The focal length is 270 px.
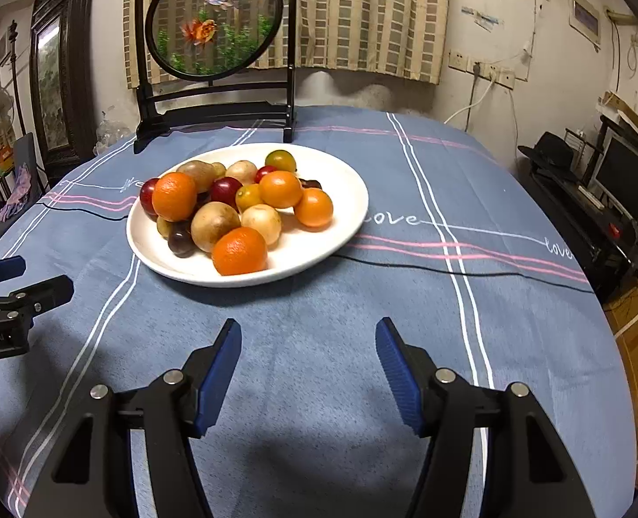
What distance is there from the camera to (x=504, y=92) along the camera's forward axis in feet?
2.71

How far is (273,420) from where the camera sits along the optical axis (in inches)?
5.50

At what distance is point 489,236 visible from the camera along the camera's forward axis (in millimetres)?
263

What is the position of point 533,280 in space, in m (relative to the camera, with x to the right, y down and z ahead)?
(0.220, 0.022, 0.213)

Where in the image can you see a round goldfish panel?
[214,20]

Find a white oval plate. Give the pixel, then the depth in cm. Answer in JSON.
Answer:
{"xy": [339, 197], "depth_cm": 29.4}

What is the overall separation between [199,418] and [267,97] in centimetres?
123.5

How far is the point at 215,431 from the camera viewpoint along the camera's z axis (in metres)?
0.13

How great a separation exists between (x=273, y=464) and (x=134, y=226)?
0.796 ft

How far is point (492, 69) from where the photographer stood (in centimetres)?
77.4

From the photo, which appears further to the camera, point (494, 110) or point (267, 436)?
point (494, 110)

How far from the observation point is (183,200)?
210 mm

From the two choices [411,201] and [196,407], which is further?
[411,201]

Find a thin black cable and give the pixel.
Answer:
(469,274)

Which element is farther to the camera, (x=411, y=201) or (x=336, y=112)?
(x=336, y=112)

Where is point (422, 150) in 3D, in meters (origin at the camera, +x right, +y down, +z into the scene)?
(0.183, -0.190, 0.425)

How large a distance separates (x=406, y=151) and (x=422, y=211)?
0.18 meters

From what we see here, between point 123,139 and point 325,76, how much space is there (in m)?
0.82

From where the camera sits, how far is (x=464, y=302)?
0.20 m

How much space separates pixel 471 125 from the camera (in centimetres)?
96.7
